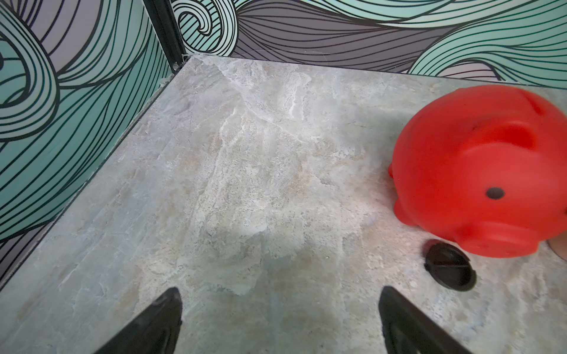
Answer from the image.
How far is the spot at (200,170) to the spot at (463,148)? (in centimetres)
Estimated: 23.2 centimetres.
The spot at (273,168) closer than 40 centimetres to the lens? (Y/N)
Y
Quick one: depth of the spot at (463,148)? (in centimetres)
It's 12.0 centimetres away.
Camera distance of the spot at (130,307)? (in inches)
Close to 6.2 inches.
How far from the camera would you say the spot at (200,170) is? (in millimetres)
Depth: 231 millimetres.
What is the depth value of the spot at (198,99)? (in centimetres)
That's 30.8 centimetres.
